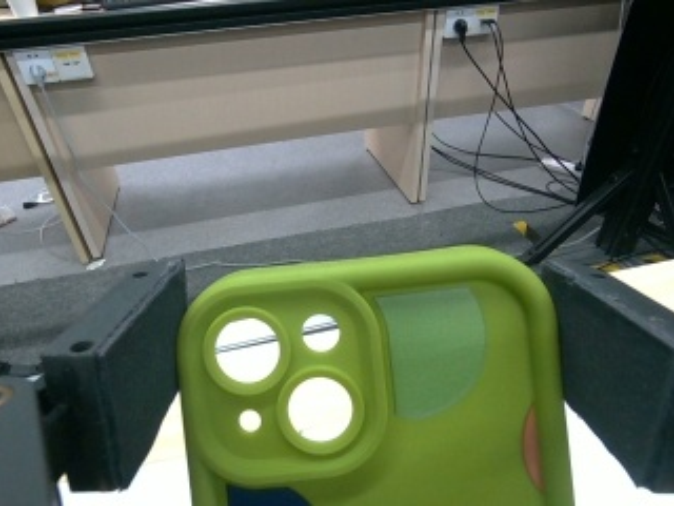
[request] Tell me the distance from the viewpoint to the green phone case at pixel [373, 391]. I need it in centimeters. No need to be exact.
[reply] 9 cm
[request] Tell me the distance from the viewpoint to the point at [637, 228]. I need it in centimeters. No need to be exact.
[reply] 138 cm
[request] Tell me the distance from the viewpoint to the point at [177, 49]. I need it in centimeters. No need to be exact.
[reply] 129 cm
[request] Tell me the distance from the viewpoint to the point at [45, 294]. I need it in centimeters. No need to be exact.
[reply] 144 cm
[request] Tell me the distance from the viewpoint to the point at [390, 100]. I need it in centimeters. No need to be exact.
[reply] 154 cm
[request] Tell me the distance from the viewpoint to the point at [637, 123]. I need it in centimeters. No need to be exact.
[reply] 122 cm
